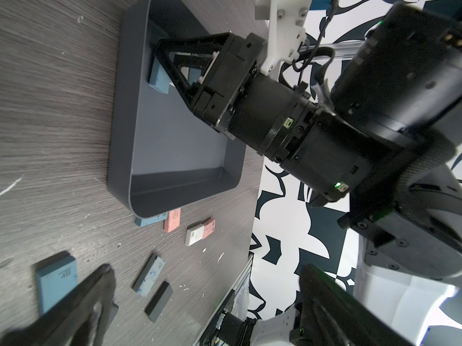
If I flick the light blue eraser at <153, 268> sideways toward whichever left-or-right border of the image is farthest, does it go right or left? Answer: right
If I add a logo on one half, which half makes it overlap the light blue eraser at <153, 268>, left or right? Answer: left
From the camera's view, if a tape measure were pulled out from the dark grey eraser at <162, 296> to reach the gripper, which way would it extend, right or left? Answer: right
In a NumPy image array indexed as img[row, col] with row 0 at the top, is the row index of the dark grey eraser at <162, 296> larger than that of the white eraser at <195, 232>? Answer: yes
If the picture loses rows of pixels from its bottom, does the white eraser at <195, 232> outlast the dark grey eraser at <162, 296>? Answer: yes
